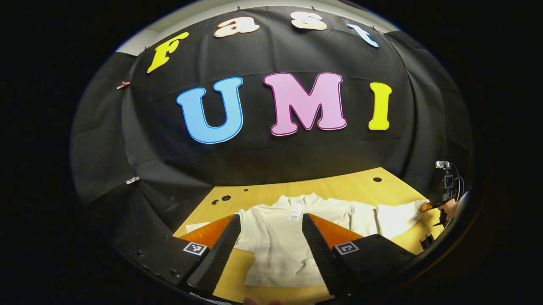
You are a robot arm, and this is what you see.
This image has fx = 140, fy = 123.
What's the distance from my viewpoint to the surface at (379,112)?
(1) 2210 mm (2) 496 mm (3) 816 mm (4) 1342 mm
2

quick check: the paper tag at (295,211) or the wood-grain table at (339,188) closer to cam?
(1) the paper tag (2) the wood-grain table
1

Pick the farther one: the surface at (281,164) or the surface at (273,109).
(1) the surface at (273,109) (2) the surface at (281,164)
2

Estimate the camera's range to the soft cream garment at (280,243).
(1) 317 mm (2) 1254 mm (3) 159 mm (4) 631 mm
1

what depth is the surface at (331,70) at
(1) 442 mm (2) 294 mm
1

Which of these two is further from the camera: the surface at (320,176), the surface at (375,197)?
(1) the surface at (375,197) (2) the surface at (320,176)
2

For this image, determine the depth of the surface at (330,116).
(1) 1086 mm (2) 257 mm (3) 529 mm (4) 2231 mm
3

